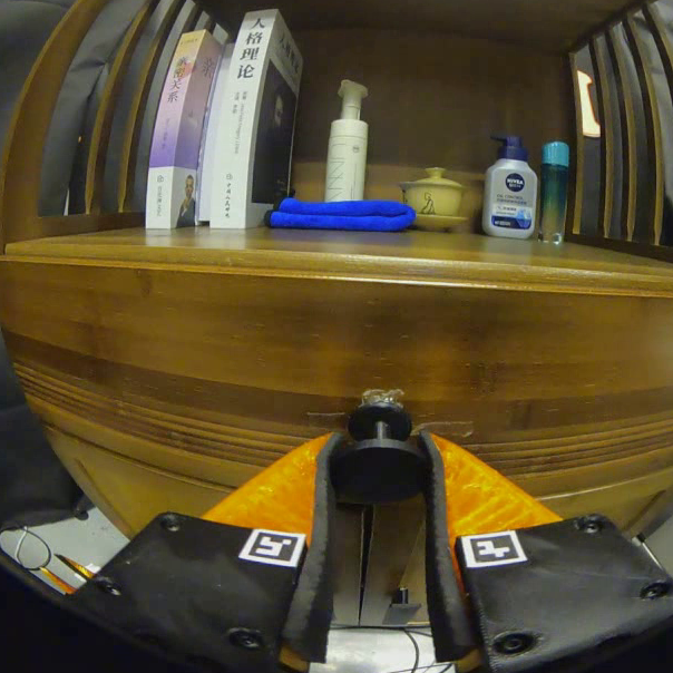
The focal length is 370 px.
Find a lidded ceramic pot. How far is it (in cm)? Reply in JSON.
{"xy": [431, 197], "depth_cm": 39.0}
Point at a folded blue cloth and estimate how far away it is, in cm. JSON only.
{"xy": [341, 213], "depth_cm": 32.8}
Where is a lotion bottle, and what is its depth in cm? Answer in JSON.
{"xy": [510, 191], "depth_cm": 38.7}
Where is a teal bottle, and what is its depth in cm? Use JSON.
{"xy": [554, 191], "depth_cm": 39.7}
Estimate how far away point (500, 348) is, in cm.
14.6
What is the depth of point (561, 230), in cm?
41.9
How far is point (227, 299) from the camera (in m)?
0.143
